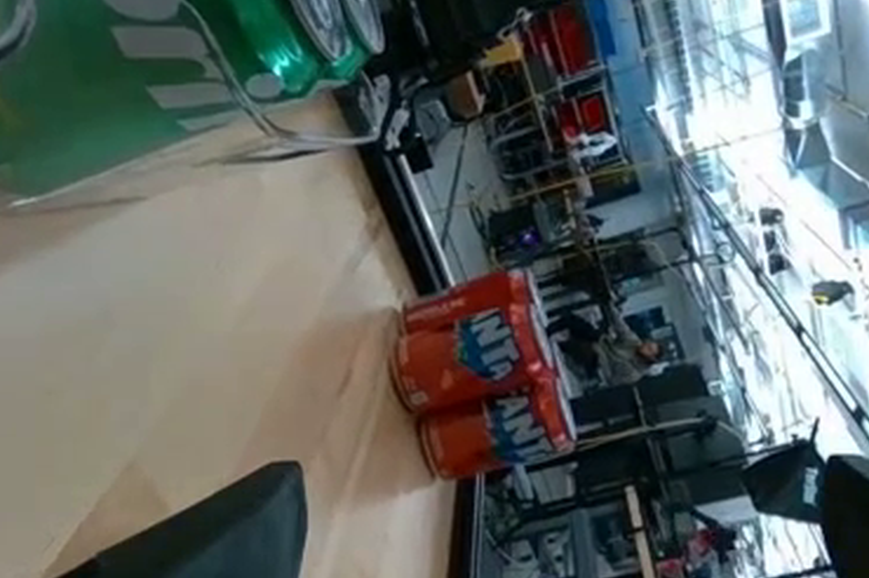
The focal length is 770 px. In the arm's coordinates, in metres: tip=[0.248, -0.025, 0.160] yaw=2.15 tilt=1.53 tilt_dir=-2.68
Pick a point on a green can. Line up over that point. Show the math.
Green can: pixel (170, 22)
Going straight down, the gripper lands: left of the picture
Offset right in the picture ≈ -0.085 m (as if seen from straight overhead; perspective puts the point's pixel right of the landing spot)
Offset up in the picture ≈ 0.156 m
Picture right, in the arm's axes = (cos(yaw), sin(yaw)) = (cos(2.15), sin(2.15)) = (-0.547, 0.837)
Picture up, in the arm's axes = (-sin(yaw), cos(yaw)) = (-0.837, -0.547)
Move = offset right · picture right + offset up · picture up = -0.085 · (-0.547, 0.837) + 0.156 · (-0.837, -0.547) = (-0.084, -0.156) m
Target = tip + move = (0.248, -0.025) + (-0.084, -0.156) = (0.164, -0.181) m
Length of the move = √((-0.084)² + (-0.156)²) = 0.177 m
Lined up before the move (within 0.02 m)? 0.177 ≥ 0.02, so no
